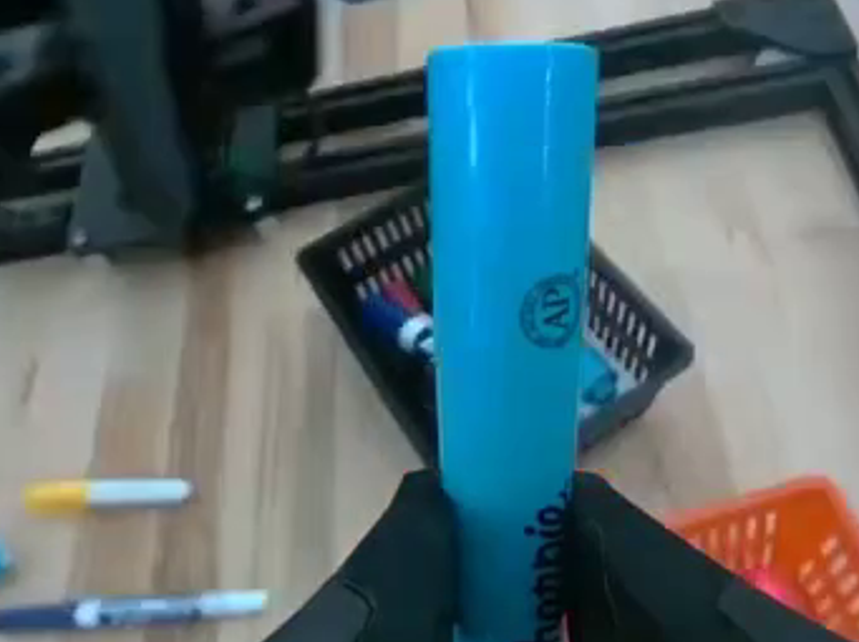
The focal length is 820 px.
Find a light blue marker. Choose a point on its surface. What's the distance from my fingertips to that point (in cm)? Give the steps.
Where the fingertips would meet: at (505, 499), depth ≈ 10.9 cm
Light blue marker: at (510, 89), depth ≈ 8.2 cm
Forward = object depth − fingertip depth = 8.2 − 10.9 = -2.7 cm
Right of the fingertips ≈ -0.2 cm
Down from the fingertips ≈ -4.6 cm
Distance = √(forward² + right² + down²) = √((-2.7)² + (-0.2)² + (-4.6)²) = 5.3 cm
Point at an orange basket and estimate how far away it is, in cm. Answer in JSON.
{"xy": [784, 529], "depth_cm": 29.1}
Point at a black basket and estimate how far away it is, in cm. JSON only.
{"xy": [376, 247], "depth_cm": 40.4}
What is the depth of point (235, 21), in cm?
20.1
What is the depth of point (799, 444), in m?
0.34
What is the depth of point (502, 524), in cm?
9.6
